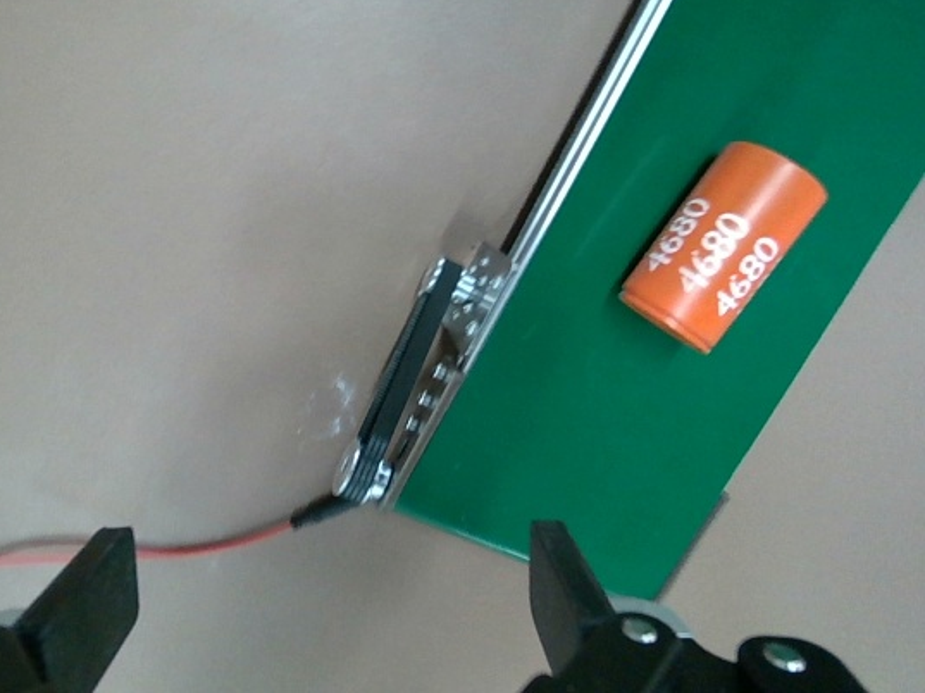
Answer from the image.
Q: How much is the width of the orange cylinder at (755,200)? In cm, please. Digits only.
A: 4.6
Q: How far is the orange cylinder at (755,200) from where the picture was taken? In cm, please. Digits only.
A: 27.6
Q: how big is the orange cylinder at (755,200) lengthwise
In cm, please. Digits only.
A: 8.6
